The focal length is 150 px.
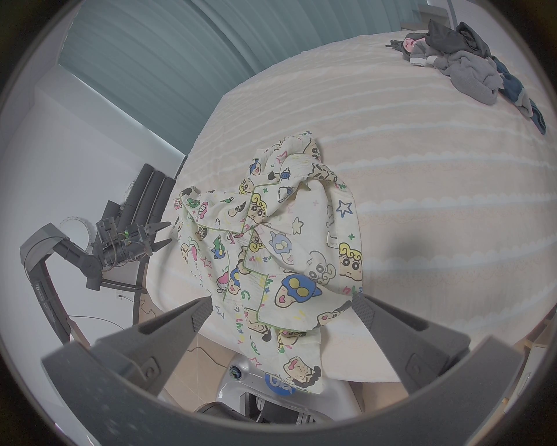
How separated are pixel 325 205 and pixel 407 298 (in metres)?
0.15

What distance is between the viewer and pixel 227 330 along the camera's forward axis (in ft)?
0.73

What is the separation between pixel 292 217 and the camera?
0.20m

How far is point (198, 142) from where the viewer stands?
71.1 centimetres

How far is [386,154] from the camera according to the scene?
7.61 inches

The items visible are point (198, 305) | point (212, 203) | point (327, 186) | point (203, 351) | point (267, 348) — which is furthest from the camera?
point (203, 351)

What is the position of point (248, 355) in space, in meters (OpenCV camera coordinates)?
(-0.049, 0.211, 0.189)

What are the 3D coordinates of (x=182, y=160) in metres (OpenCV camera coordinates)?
(-1.534, -0.994, 2.025)

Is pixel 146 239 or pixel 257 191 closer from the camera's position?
pixel 257 191

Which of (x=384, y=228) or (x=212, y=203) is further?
(x=212, y=203)

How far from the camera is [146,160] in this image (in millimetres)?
1506

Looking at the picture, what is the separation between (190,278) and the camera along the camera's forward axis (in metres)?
0.31

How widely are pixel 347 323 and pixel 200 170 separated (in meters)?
0.62

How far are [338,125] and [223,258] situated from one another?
13.97 inches

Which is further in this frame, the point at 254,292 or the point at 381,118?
the point at 381,118

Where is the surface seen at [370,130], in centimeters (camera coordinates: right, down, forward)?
(16.7, -16.8, 22.0)

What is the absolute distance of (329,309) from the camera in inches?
5.52

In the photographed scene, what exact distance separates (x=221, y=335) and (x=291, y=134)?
44.4 cm

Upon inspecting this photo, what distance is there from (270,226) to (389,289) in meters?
0.19

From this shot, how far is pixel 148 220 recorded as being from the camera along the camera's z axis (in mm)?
1528

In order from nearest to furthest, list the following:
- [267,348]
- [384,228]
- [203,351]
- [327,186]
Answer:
[267,348] → [384,228] → [327,186] → [203,351]

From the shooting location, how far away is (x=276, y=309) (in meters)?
0.15

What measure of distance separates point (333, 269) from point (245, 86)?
1.15m
